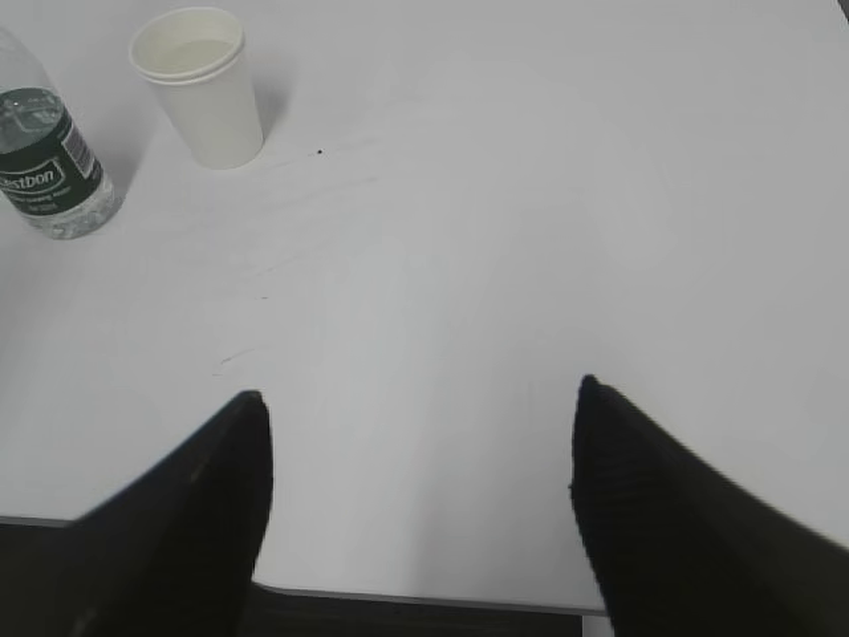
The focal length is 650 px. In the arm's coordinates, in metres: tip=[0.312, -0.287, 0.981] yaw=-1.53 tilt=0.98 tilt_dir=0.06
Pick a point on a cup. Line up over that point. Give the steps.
Cup: at (203, 86)
Going straight down, the gripper lands at: (433, 593)
Offset right in the image ≈ -0.133 m
Offset up in the image ≈ 0.283 m
Image right, in the arm's axes = (cos(yaw), sin(yaw)) = (cos(-1.53), sin(-1.53)) = (0.041, -0.999)
Image up, in the arm's axes = (-sin(yaw), cos(yaw)) = (0.999, 0.041)
Move = offset right × image right + offset up × image up = -0.133 × (0.041, -0.999) + 0.283 × (0.999, 0.041) = (0.277, 0.144) m
Target = tip + move = (0.312, -0.287) + (0.277, 0.144) = (0.589, -0.143) m
Distance to move = √(0.277² + 0.144²) = 0.312 m
Lined up already (within 0.02 m)? 0.312 ≥ 0.02, so no
